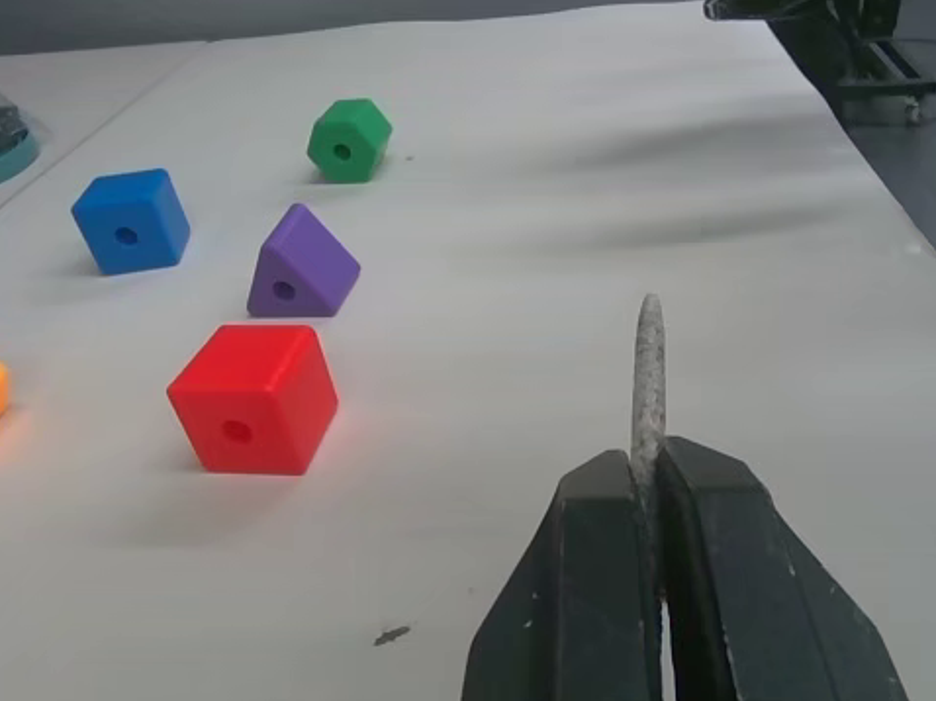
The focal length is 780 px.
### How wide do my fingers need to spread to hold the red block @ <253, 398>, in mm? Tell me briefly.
In reality, the red block @ <253, 398> is 42 millimeters wide.

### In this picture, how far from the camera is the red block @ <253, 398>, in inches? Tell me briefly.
From the viewpoint of this photo, the red block @ <253, 398> is 7 inches away.

